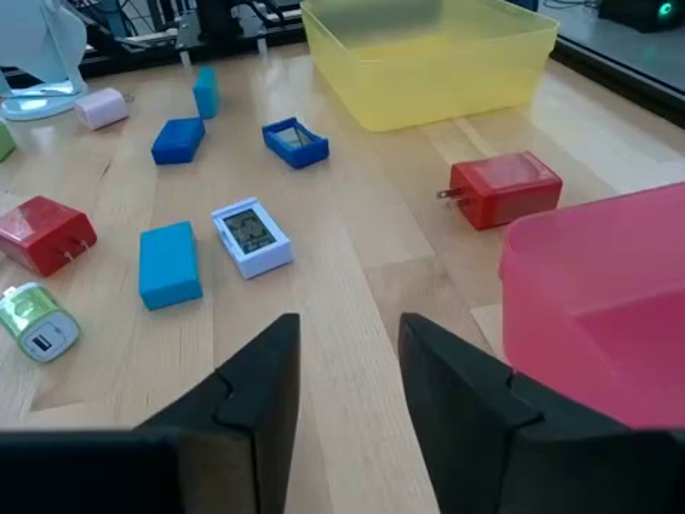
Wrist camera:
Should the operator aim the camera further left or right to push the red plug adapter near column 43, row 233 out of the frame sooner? Right
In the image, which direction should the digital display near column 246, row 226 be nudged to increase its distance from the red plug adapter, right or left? Right
